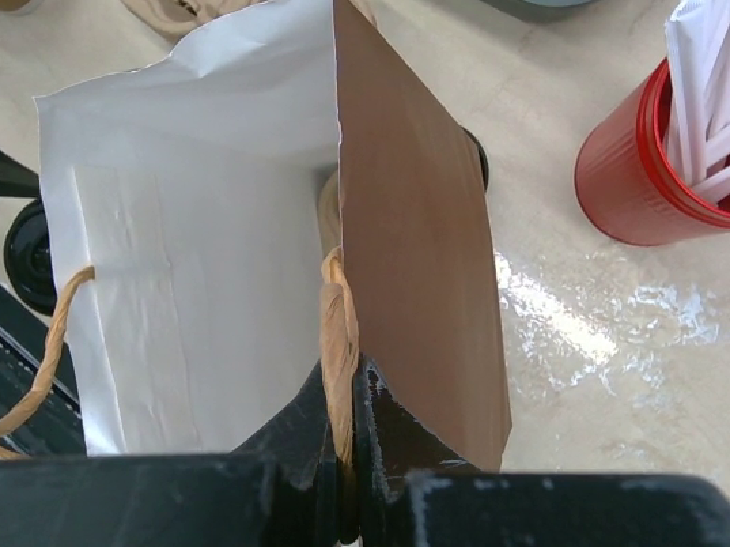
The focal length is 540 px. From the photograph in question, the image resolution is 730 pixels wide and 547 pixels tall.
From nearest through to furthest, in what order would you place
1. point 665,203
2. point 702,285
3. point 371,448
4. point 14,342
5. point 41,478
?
point 41,478 < point 371,448 < point 665,203 < point 702,285 < point 14,342

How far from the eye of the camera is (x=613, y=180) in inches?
13.20

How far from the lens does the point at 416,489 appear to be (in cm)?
3.4

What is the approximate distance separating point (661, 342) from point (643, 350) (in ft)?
0.05

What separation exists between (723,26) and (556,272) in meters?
0.20

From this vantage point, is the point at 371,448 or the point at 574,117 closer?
the point at 371,448

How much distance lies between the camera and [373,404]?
103mm

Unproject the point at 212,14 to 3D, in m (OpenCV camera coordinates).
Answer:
(-0.109, -0.185, 0.387)

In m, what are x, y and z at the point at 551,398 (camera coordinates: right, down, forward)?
(0.145, 0.097, 0.413)

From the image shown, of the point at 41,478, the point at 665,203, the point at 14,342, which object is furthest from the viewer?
the point at 14,342

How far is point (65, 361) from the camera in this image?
18.76 inches

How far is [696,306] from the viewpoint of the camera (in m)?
0.40

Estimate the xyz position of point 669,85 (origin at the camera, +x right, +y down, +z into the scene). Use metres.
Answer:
(0.155, -0.095, 0.277)

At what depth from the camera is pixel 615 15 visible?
0.42 metres

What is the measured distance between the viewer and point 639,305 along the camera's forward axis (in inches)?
16.02

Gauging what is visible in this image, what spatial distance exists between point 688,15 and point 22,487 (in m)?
0.27

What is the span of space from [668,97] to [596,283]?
0.558 feet

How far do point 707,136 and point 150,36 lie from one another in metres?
0.44

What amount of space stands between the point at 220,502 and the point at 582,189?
1.346ft

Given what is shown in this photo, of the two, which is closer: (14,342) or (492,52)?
(492,52)

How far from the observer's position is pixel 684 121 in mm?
276

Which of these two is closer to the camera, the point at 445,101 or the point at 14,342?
the point at 445,101

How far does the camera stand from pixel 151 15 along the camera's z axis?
39.4cm
